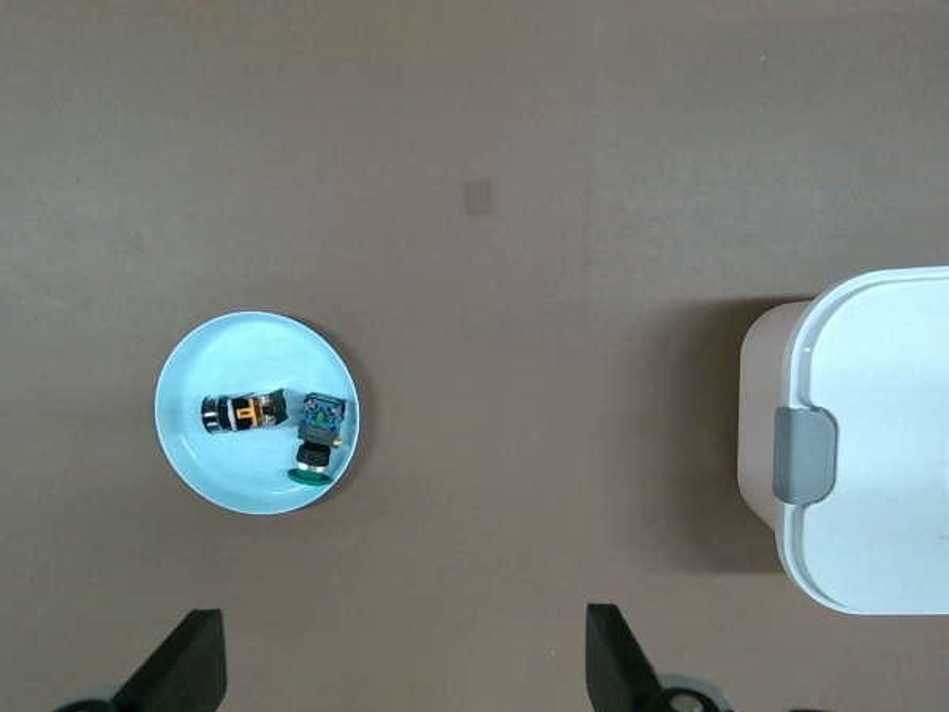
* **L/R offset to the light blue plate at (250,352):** left 16.9 centimeters
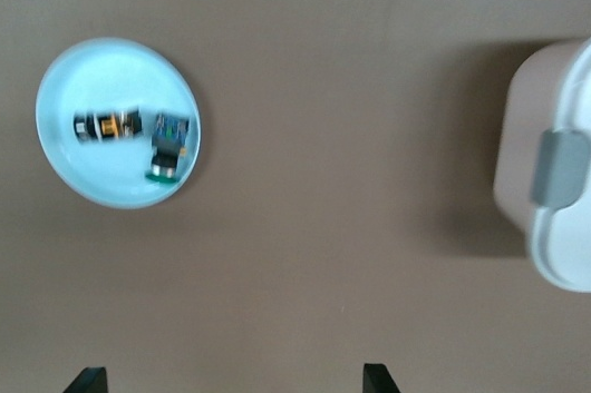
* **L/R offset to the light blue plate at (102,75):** left 17.2 centimeters
